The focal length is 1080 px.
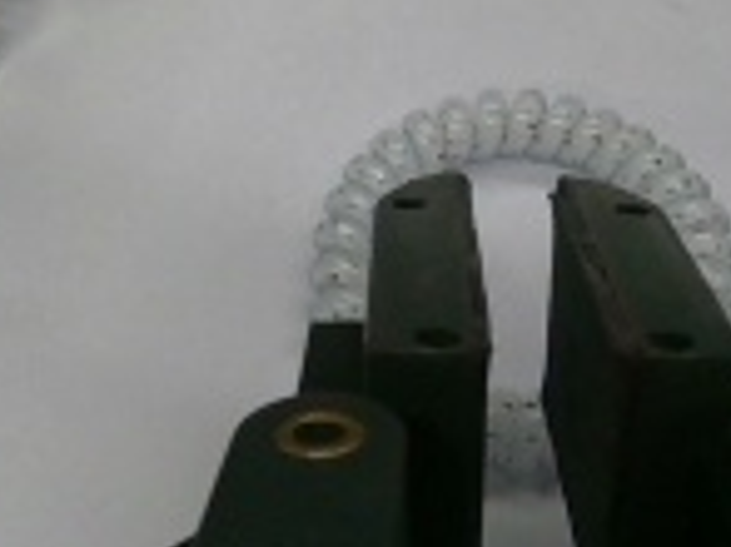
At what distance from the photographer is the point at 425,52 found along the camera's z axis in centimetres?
15.5

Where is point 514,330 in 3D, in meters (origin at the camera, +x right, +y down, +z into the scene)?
(0.018, 0.007, 0.132)

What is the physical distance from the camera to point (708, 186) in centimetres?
14.2

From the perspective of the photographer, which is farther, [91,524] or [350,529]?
[91,524]

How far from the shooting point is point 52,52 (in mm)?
157

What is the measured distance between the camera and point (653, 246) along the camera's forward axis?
0.088m

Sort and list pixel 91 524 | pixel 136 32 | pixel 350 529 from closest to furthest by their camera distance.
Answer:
pixel 350 529 → pixel 91 524 → pixel 136 32

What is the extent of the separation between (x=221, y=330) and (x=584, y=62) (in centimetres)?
6.5

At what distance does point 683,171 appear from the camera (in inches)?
5.29

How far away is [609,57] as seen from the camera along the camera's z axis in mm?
154

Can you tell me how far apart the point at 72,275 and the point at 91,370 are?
14 mm

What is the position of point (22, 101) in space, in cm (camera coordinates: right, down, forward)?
(-4.8, -2.4, 15.2)

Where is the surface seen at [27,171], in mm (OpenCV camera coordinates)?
(-45, -14, 146)

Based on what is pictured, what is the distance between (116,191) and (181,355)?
0.026 m

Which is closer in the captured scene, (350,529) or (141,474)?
(350,529)

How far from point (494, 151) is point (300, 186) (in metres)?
0.026

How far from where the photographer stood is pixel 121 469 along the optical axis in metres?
0.126

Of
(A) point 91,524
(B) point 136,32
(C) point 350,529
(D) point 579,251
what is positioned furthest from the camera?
(B) point 136,32

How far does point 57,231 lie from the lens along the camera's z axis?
14.2 cm

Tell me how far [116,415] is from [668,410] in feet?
0.247

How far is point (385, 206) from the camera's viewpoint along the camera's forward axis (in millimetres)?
97

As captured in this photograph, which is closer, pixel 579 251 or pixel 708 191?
pixel 579 251

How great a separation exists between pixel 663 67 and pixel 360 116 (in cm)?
4.4
